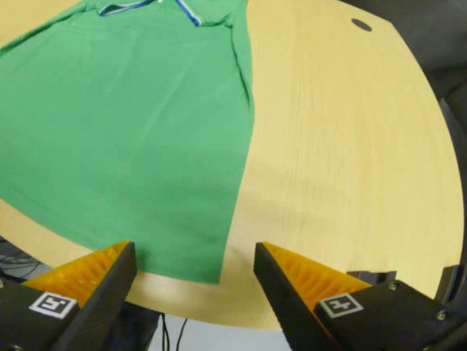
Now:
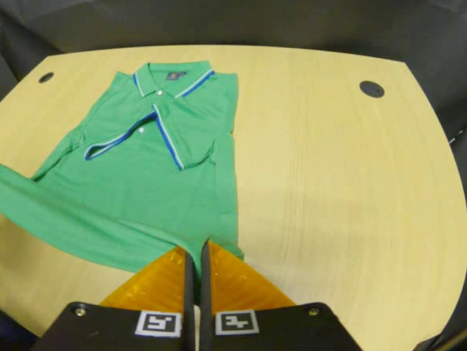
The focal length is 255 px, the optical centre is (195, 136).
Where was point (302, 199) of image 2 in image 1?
[307, 63]
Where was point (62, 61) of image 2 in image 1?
out of view
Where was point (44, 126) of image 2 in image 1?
[54, 2]
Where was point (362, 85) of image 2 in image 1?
[354, 20]
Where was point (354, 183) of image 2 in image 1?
[349, 66]
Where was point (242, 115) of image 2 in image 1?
[251, 9]
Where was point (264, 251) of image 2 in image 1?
[279, 89]
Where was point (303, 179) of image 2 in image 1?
[306, 52]
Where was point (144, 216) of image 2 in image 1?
[159, 51]
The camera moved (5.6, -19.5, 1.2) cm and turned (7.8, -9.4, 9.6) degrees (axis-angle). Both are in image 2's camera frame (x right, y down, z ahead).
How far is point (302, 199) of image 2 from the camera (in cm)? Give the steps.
In image 1: (307, 63)
Lens distortion: too large to triangulate
Depth by eye ≈ 29.7 cm
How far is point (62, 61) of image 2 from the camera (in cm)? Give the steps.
In image 1: out of view, so can't triangulate
Depth by eye ≈ 73.1 cm
